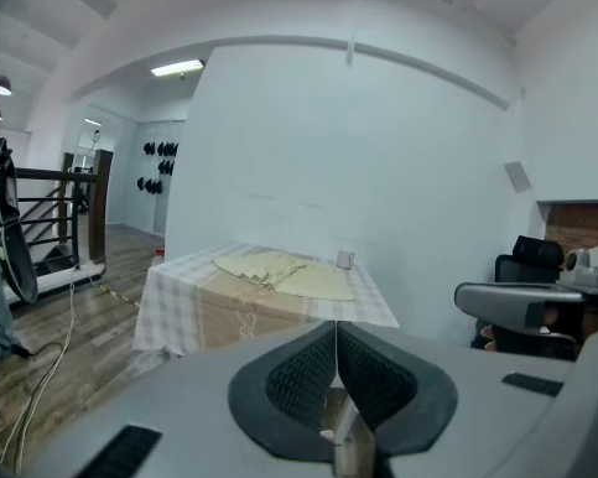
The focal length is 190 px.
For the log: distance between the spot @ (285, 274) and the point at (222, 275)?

22.8 cm

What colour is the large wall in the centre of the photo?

The wall is white.

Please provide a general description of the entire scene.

The photo shows an indoor room seen through a wide-angle lens, with the dark-tipped jaws of a gripper in the foreground. Ahead stands a table draped with a checked cloth, on which lie a spread-out piece of pale yellow fabric and a small cup-like object. A railing and a wooden-looking floor are visible on the left, and a dark office chair is on the right.

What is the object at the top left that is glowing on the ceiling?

A ceiling light.

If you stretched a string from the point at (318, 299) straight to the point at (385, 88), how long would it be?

122.3 cm

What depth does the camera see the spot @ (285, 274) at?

71.4 cm

